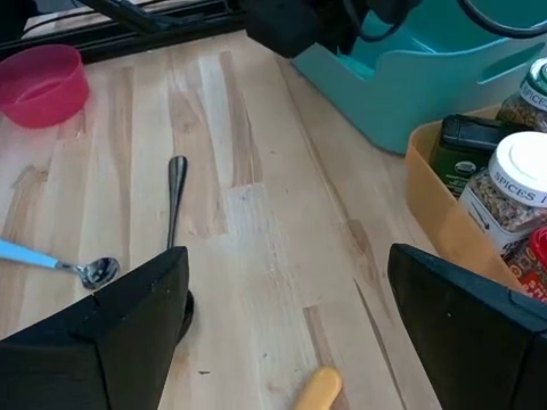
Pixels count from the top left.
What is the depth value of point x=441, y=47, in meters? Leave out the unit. 0.429
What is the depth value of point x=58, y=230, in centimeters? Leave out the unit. 33.8
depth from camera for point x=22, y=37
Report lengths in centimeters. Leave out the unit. 54.2
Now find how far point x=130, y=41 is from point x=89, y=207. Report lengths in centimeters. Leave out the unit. 27.3
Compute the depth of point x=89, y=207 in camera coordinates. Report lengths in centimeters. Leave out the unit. 35.1
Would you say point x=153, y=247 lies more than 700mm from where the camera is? no
